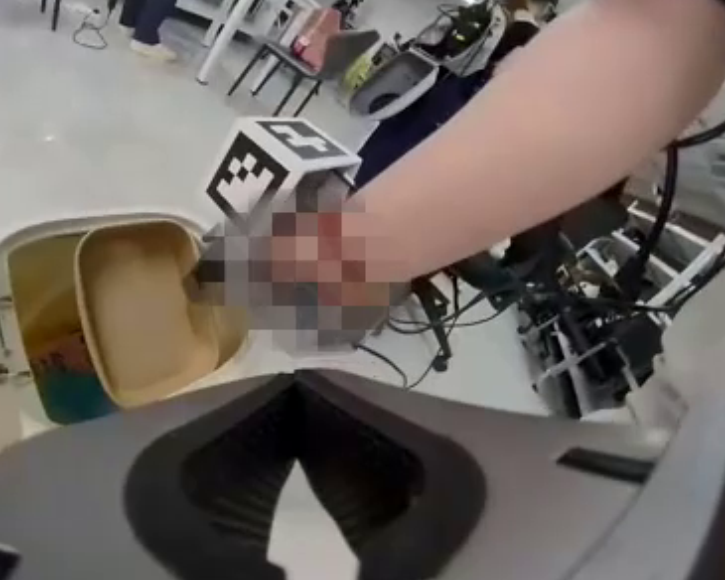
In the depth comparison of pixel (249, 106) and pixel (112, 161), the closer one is pixel (112, 161).
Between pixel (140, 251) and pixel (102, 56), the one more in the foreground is pixel (140, 251).
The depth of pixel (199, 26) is 1739mm.
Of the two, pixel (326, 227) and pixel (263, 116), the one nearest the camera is pixel (326, 227).
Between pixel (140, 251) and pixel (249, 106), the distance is 1616mm.
